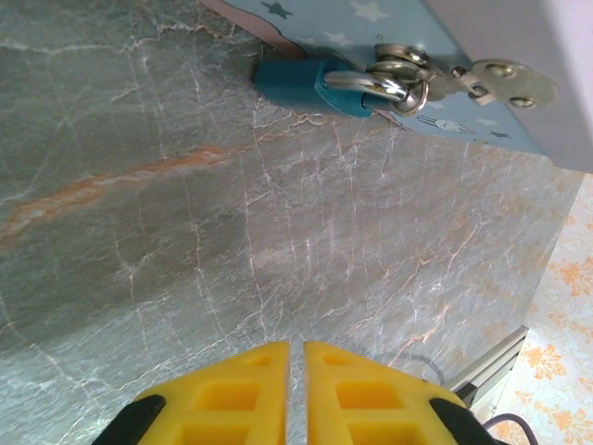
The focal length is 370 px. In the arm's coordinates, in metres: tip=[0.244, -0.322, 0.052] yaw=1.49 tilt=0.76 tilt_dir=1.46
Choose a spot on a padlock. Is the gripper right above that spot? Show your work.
Padlock: pixel (301, 83)
Going straight down, the gripper lands at: (214, 290)
Offset right in the image ≈ 0.021 m
Offset up in the image ≈ 0.063 m
Image right, in the arm's axes = (cos(yaw), sin(yaw)) = (cos(1.49), sin(1.49)) = (0.081, 0.997)
Image up, in the arm's axes = (-sin(yaw), cos(yaw)) = (-0.997, 0.081)
Move = offset right × image right + offset up × image up = 0.021 × (0.081, 0.997) + 0.063 × (-0.997, 0.081) = (-0.061, 0.026) m
Target = tip + move = (0.244, -0.322) + (-0.061, 0.026) = (0.183, -0.296) m
Distance to move = √((-0.061)² + 0.026²) = 0.066 m
Lined up (within 0.02 m)? 0.066 ≥ 0.02, so no
